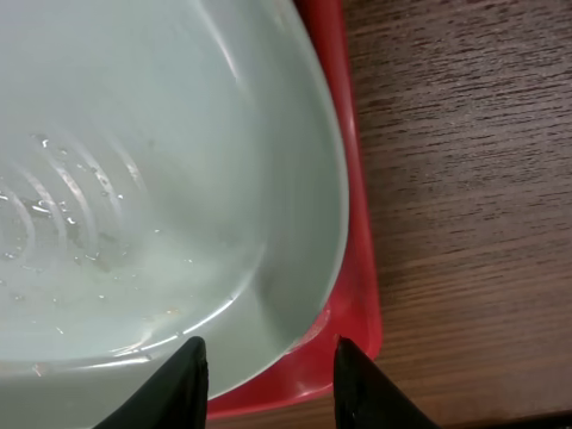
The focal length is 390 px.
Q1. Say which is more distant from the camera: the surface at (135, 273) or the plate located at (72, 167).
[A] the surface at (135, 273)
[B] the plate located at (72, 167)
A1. A

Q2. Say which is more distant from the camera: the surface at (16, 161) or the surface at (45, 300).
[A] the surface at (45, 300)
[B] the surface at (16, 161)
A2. A

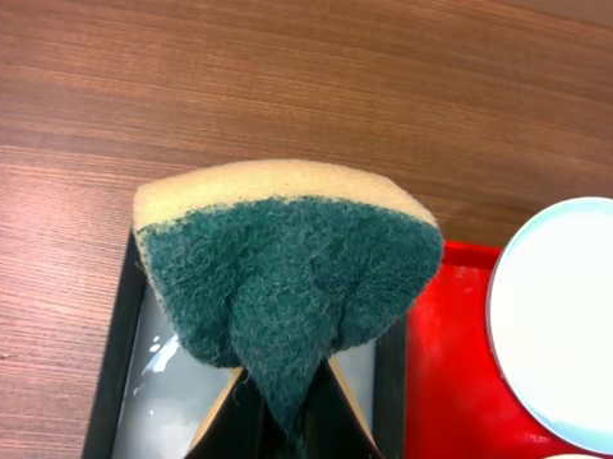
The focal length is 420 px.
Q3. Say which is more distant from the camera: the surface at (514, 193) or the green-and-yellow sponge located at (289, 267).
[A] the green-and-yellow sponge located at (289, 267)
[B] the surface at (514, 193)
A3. B

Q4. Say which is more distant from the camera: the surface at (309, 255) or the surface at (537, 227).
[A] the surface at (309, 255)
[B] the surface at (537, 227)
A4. B

